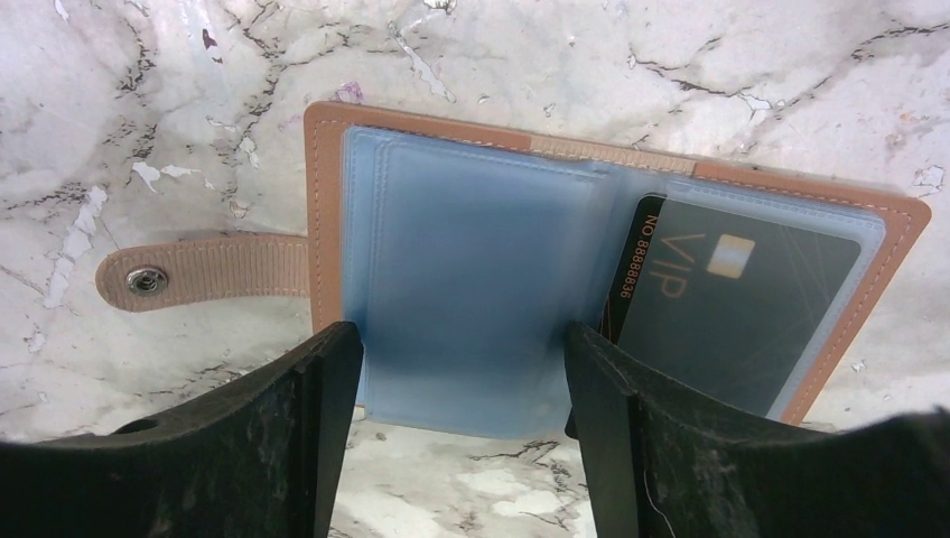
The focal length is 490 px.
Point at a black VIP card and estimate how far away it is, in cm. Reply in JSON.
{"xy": [730, 279], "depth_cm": 13.1}
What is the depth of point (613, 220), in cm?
12.7
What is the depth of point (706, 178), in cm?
12.5
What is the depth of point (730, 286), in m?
0.13
